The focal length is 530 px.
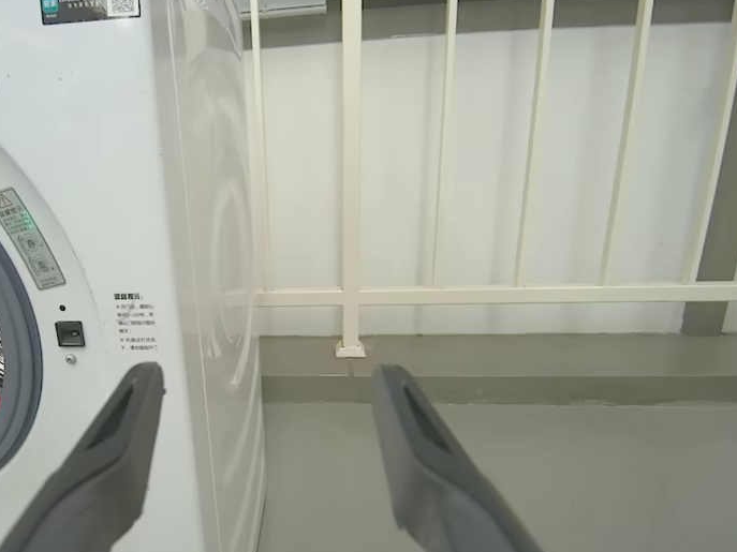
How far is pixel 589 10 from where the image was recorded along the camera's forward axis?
1.35m

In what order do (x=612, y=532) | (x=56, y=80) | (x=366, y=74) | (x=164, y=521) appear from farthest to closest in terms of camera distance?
(x=366, y=74), (x=612, y=532), (x=164, y=521), (x=56, y=80)

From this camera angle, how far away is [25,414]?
0.39 meters

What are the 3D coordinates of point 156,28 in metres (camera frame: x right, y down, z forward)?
(-0.138, -0.162, 0.336)

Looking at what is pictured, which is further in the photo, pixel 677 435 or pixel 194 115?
pixel 677 435

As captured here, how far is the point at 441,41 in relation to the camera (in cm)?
136.3

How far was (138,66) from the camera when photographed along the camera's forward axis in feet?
1.08

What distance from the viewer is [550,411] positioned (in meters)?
1.29

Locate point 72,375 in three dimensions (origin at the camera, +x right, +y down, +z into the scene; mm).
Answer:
(-244, 80, 391)

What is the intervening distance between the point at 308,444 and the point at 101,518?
3.492ft

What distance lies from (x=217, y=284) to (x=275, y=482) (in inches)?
22.75

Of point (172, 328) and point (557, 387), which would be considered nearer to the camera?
point (172, 328)

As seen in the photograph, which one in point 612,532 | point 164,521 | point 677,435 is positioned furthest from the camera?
point 677,435

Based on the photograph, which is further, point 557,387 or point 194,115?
point 557,387

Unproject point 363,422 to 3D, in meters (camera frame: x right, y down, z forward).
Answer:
(-0.014, 0.325, 1.170)

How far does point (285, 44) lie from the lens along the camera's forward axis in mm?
1323

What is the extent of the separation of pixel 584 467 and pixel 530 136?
716 mm

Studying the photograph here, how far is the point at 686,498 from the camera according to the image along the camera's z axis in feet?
3.22

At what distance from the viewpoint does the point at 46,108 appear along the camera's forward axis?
1.079ft

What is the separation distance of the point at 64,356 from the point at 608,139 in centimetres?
134.8

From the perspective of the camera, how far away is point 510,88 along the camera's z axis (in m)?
1.39

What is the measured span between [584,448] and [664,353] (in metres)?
0.47

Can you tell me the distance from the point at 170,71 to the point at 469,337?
4.236ft
